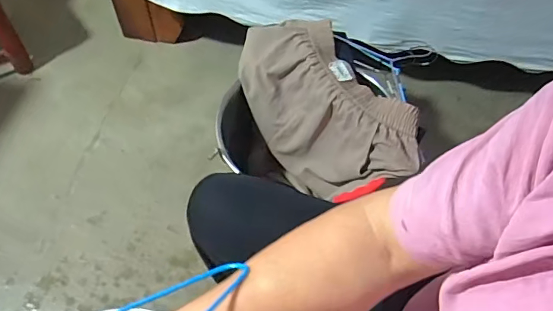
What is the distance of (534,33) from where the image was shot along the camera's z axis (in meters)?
0.993

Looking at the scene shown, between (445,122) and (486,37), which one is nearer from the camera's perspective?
(486,37)

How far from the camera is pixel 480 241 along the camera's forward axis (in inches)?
11.00

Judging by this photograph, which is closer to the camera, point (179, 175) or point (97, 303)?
point (97, 303)

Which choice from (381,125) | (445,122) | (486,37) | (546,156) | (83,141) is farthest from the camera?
(445,122)

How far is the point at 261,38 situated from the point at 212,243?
1.565 feet

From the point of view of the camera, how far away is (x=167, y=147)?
3.621 feet

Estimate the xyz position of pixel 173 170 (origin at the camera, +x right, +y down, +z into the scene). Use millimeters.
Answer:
(-235, 35, 1050)

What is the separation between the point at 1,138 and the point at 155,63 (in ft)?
1.425

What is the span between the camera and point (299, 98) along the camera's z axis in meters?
0.848

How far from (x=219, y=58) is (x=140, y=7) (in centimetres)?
25.0

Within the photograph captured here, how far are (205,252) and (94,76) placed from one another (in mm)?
868

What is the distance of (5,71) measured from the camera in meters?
1.190

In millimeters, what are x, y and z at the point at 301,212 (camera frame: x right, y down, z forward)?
(31, 72, 570)

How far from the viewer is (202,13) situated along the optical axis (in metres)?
1.159

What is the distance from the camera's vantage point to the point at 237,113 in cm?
85.0

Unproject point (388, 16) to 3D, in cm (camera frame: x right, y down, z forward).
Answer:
(26.1, -32.3, 104.7)

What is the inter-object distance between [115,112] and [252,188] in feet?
2.446

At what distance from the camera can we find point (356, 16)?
3.503 ft

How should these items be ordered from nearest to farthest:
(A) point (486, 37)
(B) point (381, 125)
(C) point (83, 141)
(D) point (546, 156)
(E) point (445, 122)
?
(D) point (546, 156), (B) point (381, 125), (A) point (486, 37), (C) point (83, 141), (E) point (445, 122)

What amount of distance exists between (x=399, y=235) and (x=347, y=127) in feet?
1.531

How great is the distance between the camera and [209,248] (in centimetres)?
56.5

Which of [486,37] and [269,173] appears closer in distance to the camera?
[269,173]
